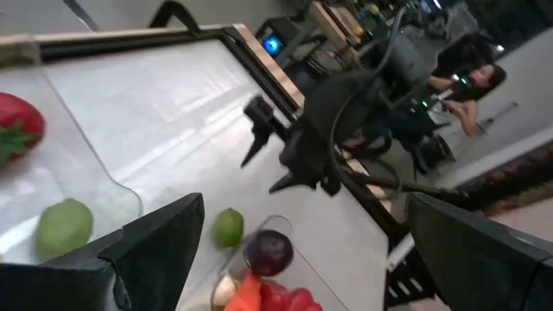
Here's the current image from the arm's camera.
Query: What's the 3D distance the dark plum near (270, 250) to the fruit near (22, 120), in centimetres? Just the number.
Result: 29.1
